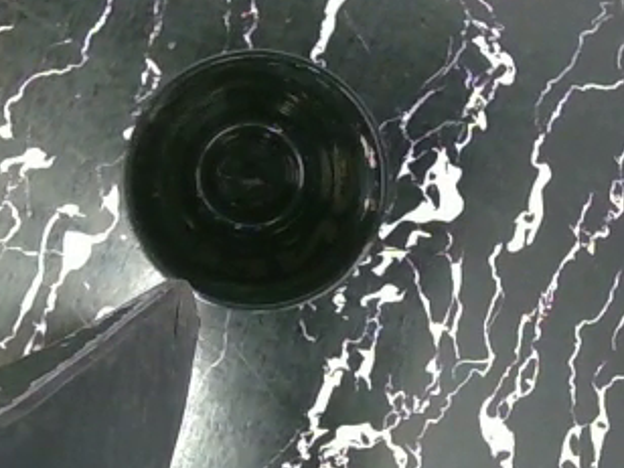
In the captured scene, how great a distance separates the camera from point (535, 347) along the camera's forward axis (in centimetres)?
44.2

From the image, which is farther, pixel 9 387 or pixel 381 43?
pixel 381 43

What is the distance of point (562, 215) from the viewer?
437 mm

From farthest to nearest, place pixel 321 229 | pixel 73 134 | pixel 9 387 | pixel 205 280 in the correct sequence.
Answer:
pixel 73 134
pixel 321 229
pixel 205 280
pixel 9 387

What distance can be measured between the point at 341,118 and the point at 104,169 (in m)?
0.169

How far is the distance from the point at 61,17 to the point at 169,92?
16.6cm

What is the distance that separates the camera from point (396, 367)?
435mm

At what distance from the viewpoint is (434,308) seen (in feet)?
1.425

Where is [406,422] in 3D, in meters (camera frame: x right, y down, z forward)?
(0.052, 0.103, 0.438)

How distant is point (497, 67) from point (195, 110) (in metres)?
0.195

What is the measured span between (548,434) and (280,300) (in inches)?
9.55

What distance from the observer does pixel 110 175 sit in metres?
0.412

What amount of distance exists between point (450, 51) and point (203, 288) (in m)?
0.219

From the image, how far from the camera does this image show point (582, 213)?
439mm

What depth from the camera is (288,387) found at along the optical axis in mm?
430

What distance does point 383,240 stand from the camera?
0.429m

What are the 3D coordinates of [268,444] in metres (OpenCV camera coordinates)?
(-0.022, 0.111, 0.431)

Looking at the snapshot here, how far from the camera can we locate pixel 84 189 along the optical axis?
16.20 inches

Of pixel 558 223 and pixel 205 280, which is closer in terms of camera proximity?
pixel 205 280

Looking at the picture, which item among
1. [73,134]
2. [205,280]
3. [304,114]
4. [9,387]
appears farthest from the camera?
[73,134]

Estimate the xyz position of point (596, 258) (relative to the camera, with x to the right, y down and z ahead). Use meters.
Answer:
(0.164, 0.014, 0.442)

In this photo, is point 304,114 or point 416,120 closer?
point 304,114
